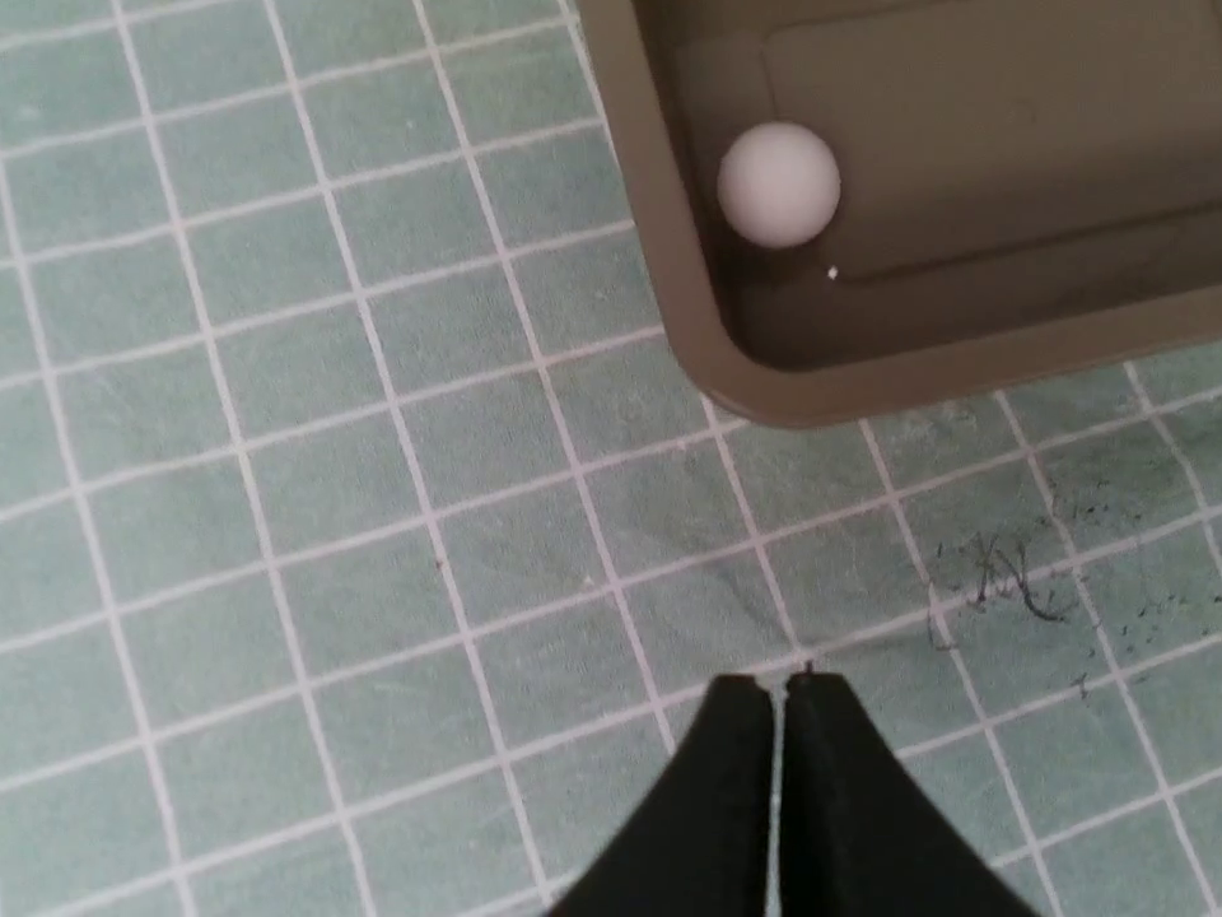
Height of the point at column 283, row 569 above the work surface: 0.0 cm.
